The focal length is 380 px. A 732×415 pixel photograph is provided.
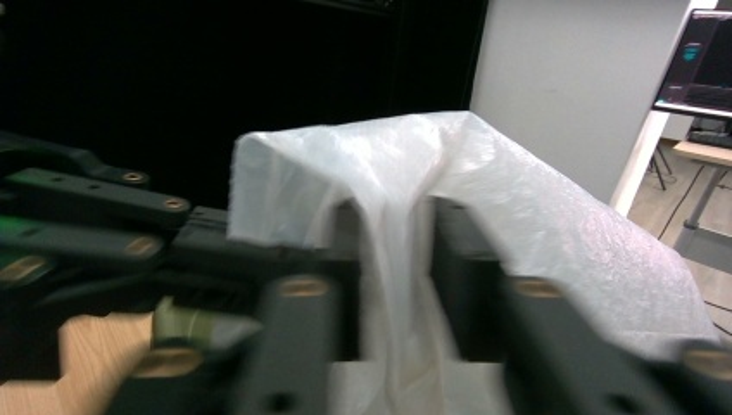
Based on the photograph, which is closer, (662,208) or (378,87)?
(378,87)

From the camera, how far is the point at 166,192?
1.20 m

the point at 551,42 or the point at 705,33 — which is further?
the point at 551,42

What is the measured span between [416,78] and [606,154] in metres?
0.84

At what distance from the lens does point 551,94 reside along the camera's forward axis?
161.3 cm

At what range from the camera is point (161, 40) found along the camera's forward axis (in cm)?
101.8

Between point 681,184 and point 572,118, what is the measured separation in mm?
2692

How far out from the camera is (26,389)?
0.33 meters

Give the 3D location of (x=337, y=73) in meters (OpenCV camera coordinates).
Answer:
(-0.107, -0.518, 1.459)

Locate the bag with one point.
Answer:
(520, 197)

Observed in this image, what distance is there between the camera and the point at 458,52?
144.1 centimetres

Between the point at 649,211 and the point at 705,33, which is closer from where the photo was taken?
the point at 705,33

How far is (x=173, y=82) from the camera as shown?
42.58 inches

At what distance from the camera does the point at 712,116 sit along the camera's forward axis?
1364 millimetres

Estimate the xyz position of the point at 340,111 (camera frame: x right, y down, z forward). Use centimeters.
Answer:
(-9.9, -39.1, 154.4)

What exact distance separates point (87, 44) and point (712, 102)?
78.11 inches

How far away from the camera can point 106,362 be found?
364 millimetres

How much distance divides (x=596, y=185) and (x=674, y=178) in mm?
2722
